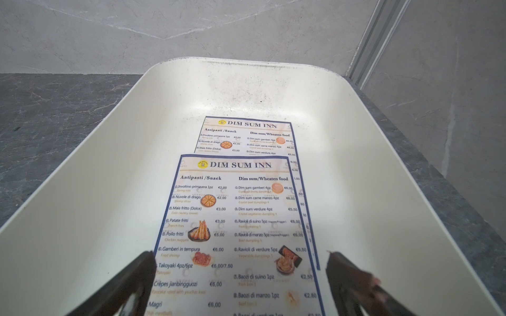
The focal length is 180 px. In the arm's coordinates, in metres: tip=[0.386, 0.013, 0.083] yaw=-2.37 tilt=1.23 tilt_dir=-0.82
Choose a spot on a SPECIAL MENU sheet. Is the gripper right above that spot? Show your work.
SPECIAL MENU sheet: pixel (232, 251)
Where the gripper would land: (241, 287)
Offset right in the image: about -0.008 m
Offset up in the image: about 0.025 m
Image right, in the arm's axes = (cos(yaw), sin(yaw)) = (cos(-2.37), sin(-2.37)) = (-0.717, -0.697)
Image up, in the arm's axes = (-sin(yaw), cos(yaw)) = (0.697, -0.717)
Move = offset right * image right + offset up * image up = -0.008 * (-0.717, -0.697) + 0.025 * (0.697, -0.717) = (0.023, -0.012) m
Goal = tip + move = (0.386, 0.013) + (0.023, -0.012) = (0.409, 0.001) m
Length of the move = sqrt(0.023^2 + (-0.012)^2) = 0.026 m
Lined up (within 0.02 m)? 0.026 >= 0.02, so no
